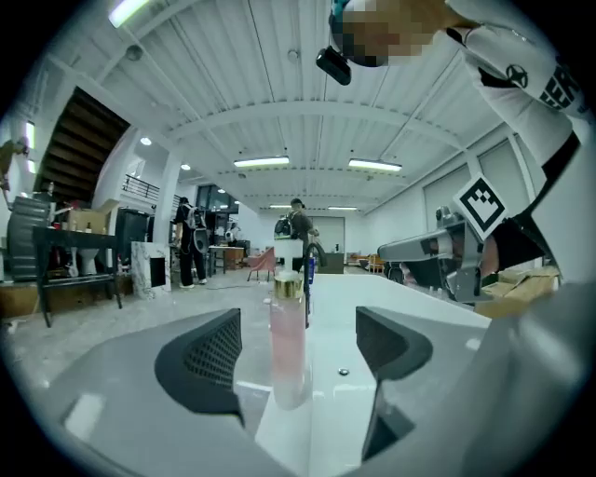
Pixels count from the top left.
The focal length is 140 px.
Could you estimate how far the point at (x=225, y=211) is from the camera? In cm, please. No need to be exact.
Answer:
483 cm
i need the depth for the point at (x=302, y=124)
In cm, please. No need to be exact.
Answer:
192 cm
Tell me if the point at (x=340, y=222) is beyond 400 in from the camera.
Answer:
nope
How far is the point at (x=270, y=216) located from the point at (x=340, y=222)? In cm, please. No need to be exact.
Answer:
245 cm
